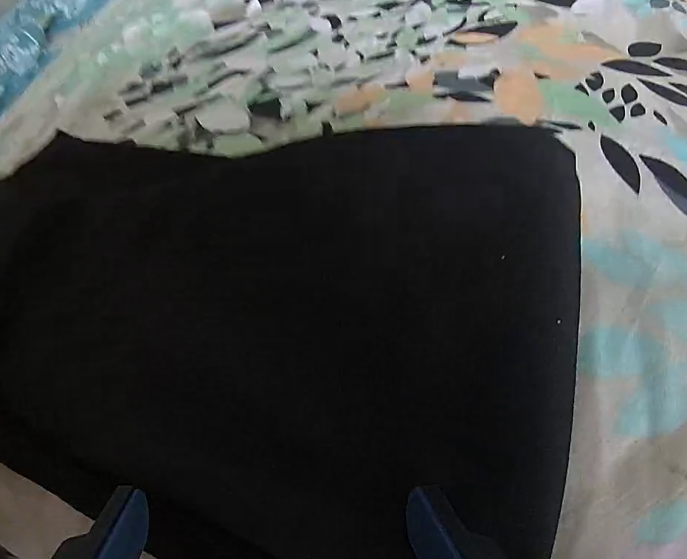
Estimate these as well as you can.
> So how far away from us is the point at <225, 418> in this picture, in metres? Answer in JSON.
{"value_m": 0.144}
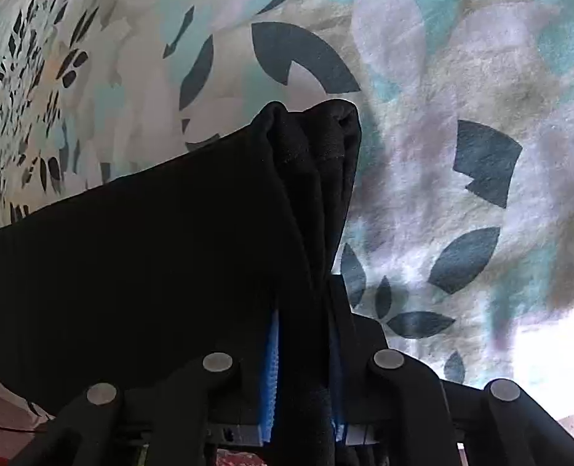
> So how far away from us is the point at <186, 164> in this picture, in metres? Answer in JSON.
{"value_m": 0.152}
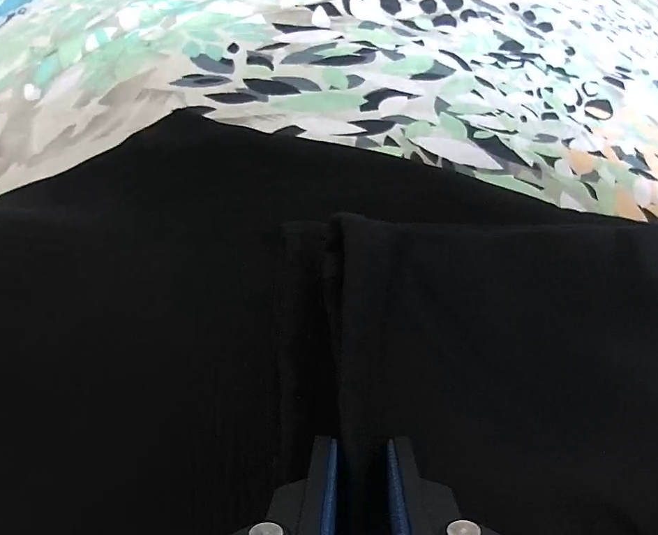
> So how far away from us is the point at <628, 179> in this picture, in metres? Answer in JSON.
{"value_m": 0.250}
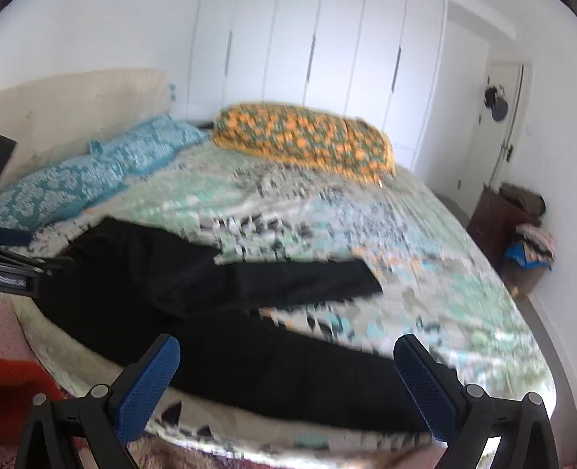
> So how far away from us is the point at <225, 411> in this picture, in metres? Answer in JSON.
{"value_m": 0.271}
